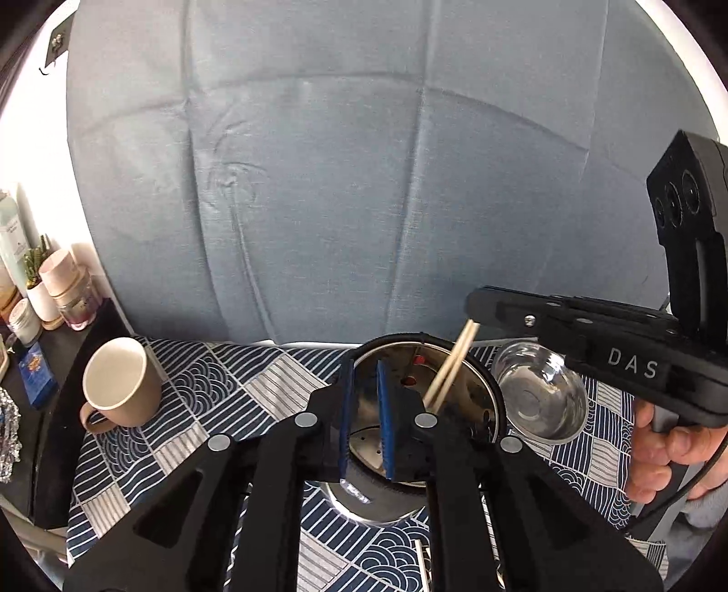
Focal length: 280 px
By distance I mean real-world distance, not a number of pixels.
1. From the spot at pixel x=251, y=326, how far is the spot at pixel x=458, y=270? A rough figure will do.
Approximately 26 cm
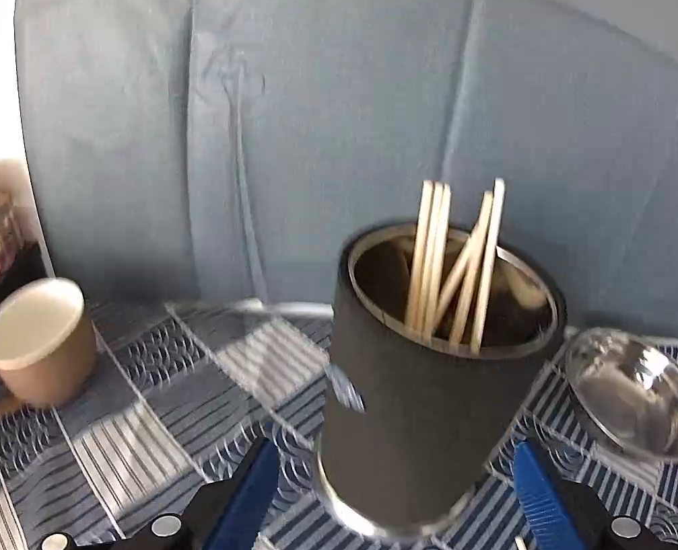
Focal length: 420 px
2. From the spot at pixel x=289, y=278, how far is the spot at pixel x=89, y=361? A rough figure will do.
Approximately 19 cm
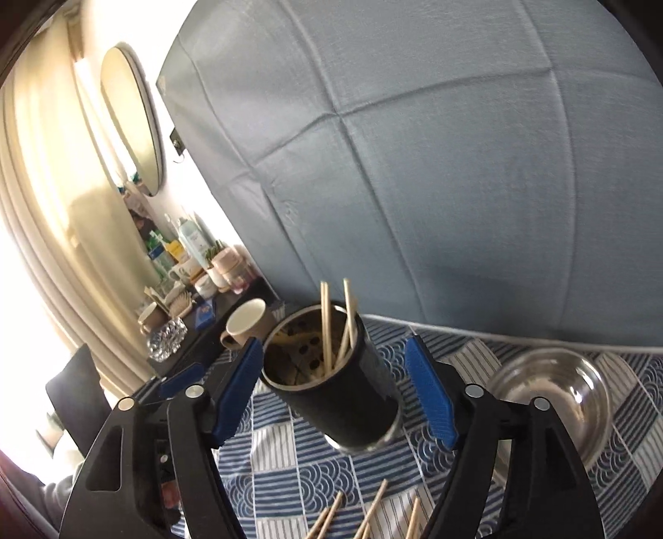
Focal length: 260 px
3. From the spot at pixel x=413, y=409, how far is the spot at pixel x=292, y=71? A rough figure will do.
Approximately 42 cm
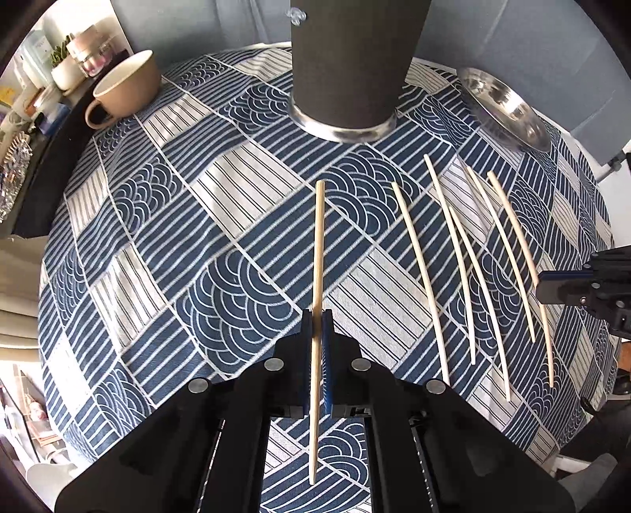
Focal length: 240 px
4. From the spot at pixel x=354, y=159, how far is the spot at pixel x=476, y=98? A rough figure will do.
Approximately 18 cm
